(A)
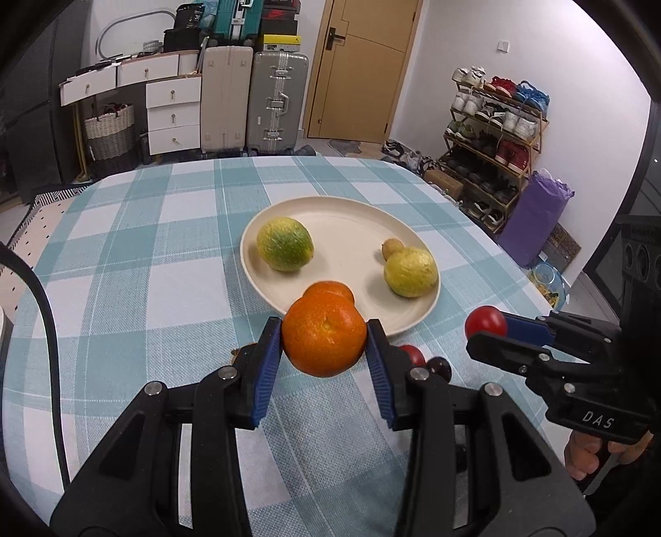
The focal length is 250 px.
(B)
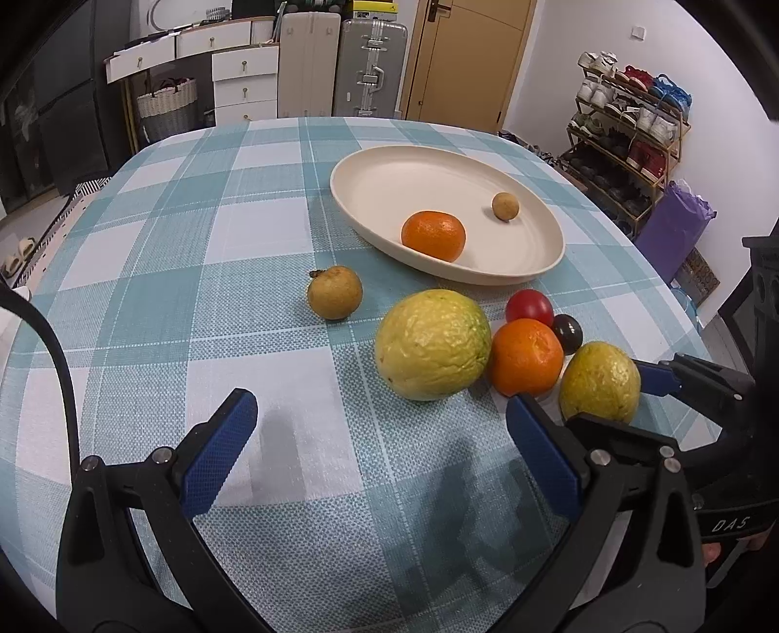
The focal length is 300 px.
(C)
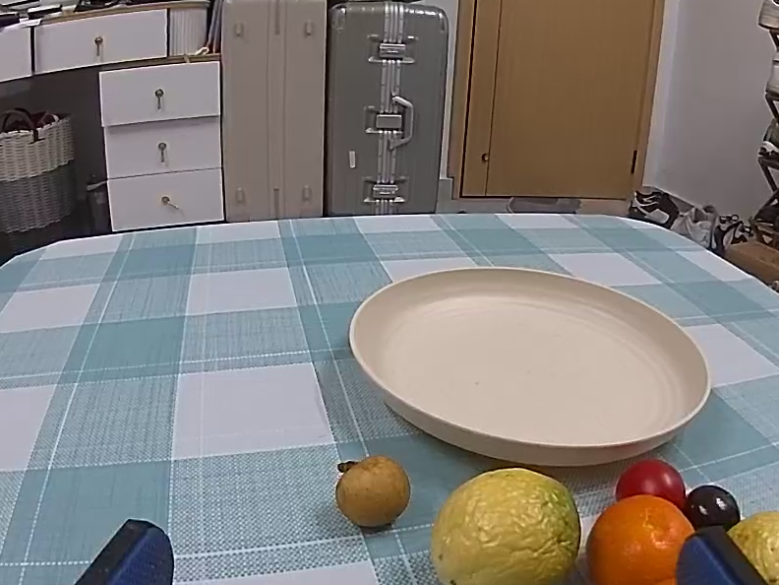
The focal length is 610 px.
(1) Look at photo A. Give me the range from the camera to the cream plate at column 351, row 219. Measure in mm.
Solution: 400
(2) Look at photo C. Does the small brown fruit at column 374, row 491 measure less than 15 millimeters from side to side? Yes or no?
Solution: No.
